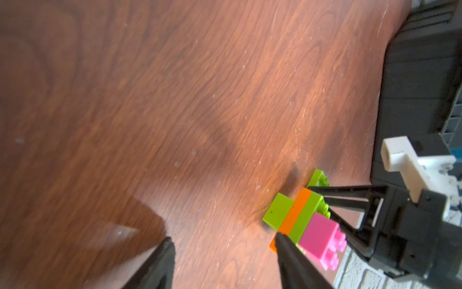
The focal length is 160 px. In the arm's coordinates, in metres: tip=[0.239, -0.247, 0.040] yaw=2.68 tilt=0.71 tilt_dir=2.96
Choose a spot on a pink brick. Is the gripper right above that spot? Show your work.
Pink brick: at (323, 238)
Where the gripper would land: (202, 215)
Gap right in the image ≈ 0.085 m
Gap up in the image ≈ -0.031 m
Image right, in the arm's axes = (cos(yaw), sin(yaw)) = (cos(2.68), sin(2.68)) = (-0.895, 0.445)
Image up, in the arm's axes = (-sin(yaw), cos(yaw)) = (-0.445, -0.895)
Move = gap right · image right + gap up · image up = 0.085 · (-0.895, 0.445) + (-0.031) · (-0.445, -0.895) = (-0.062, 0.066) m
Goal = tip + move = (0.239, -0.247) + (-0.062, 0.066) = (0.177, -0.181) m
Distance to move = √((-0.062)² + 0.066²) = 0.091 m
Lined up (within 0.02 m)? 0.091 ≥ 0.02, so no
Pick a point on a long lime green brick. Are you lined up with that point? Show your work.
Long lime green brick: at (281, 205)
Where the gripper would land: (202, 215)
Gap right in the image ≈ 0.084 m
Gap up in the image ≈ -0.022 m (as if seen from straight overhead; perspective puts the point's pixel above the landing spot)
Image right, in the arm's axes = (cos(yaw), sin(yaw)) = (cos(2.68), sin(2.68)) = (-0.895, 0.445)
Image up, in the arm's axes = (-sin(yaw), cos(yaw)) = (-0.445, -0.895)
Move = gap right · image right + gap up · image up = 0.084 · (-0.895, 0.445) + (-0.022) · (-0.445, -0.895) = (-0.065, 0.057) m
Goal = tip + move = (0.239, -0.247) + (-0.065, 0.057) = (0.174, -0.190) m
Distance to move = √((-0.065)² + 0.057²) = 0.086 m
Lined up (within 0.02 m)? 0.086 ≥ 0.02, so no
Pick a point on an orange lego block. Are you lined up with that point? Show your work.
Orange lego block: at (305, 193)
Where the gripper would land: (202, 215)
Gap right in the image ≈ 0.101 m
Gap up in the image ≈ -0.009 m (as if seen from straight overhead; perspective puts the point's pixel above the landing spot)
Image right, in the arm's axes = (cos(yaw), sin(yaw)) = (cos(2.68), sin(2.68)) = (-0.895, 0.445)
Image up, in the arm's axes = (-sin(yaw), cos(yaw)) = (-0.445, -0.895)
Move = gap right · image right + gap up · image up = 0.101 · (-0.895, 0.445) + (-0.009) · (-0.445, -0.895) = (-0.086, 0.053) m
Goal = tip + move = (0.239, -0.247) + (-0.086, 0.053) = (0.153, -0.194) m
Distance to move = √((-0.086)² + 0.053²) = 0.101 m
Lined up (within 0.02 m)? 0.101 ≥ 0.02, so no
